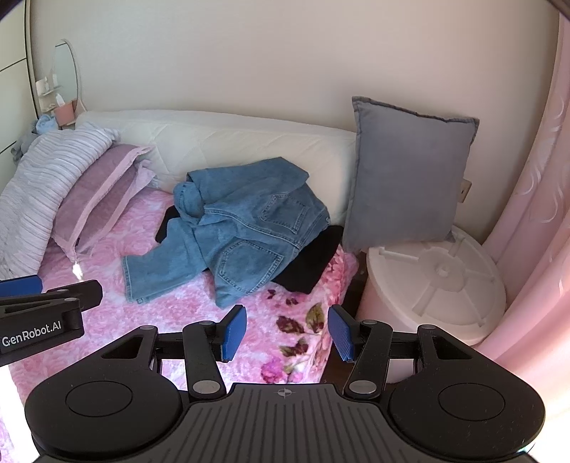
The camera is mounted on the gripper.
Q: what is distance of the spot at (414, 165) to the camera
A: 64.5 centimeters
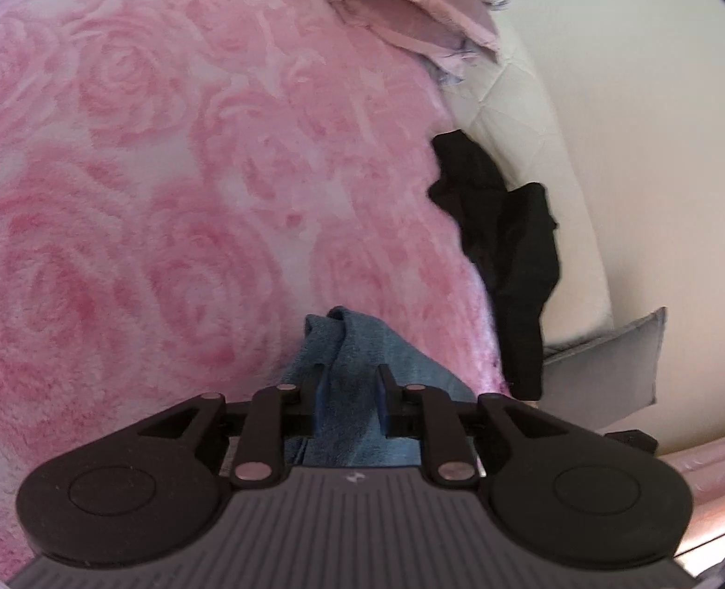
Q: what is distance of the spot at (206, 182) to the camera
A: 18.6 centimeters
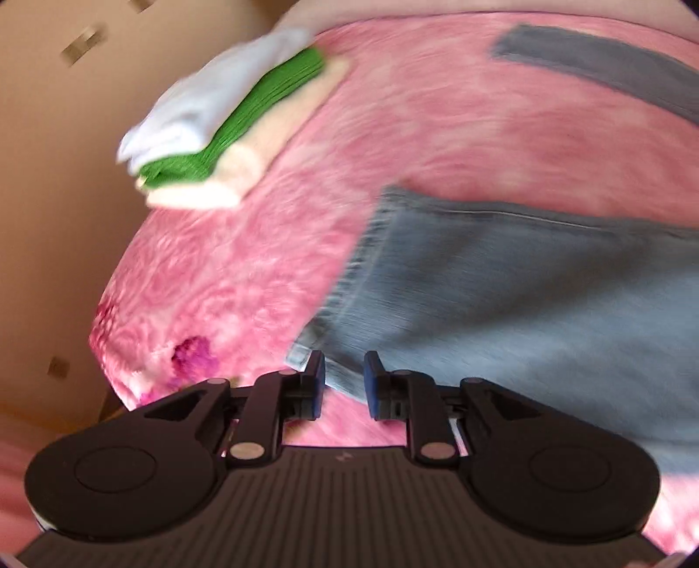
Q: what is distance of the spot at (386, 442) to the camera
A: 16.6 centimeters
